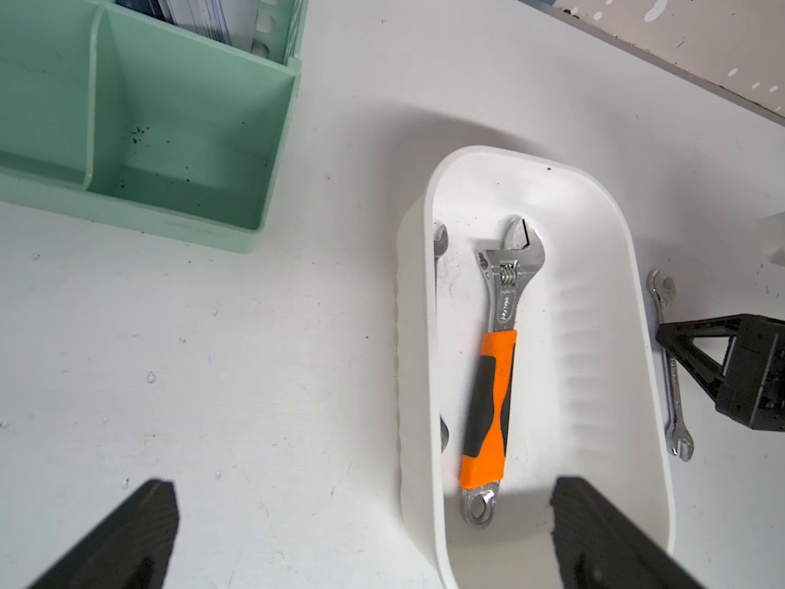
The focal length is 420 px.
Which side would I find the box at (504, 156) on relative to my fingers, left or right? The box at (504, 156)? right.
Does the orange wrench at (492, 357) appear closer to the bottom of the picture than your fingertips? No.
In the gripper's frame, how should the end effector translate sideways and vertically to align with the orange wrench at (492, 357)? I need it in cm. The in-plane displacement from the gripper axis to the orange wrench at (492, 357) amounts to 8.9 centimetres right and 10.4 centimetres down.
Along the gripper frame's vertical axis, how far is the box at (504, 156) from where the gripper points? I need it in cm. The TCP, moving up or down in the tool frame to center on the box at (504, 156), needs to go 2.1 centimetres up.
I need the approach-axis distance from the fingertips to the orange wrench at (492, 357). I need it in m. Around 0.171 metres to go.
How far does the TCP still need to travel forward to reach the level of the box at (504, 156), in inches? 8.1 inches ahead.
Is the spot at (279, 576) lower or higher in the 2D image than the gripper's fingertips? In the 2D image, the spot at (279, 576) appears lower than the gripper's fingertips.
